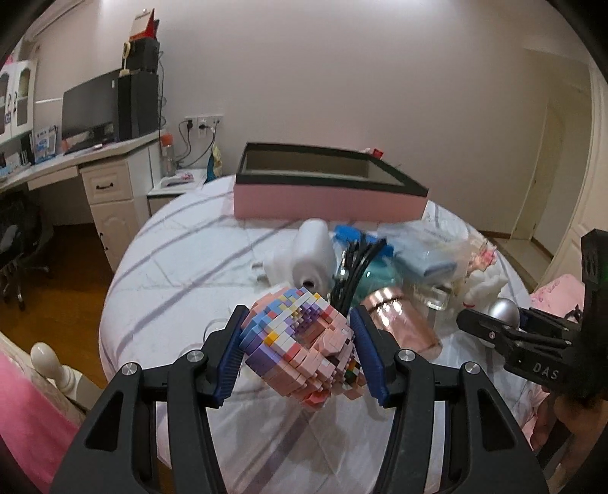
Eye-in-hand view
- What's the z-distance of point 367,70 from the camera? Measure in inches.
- about 43.8 in
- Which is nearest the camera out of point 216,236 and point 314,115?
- point 216,236
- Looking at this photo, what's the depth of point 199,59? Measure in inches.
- about 36.7 in
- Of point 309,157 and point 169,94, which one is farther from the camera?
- point 169,94
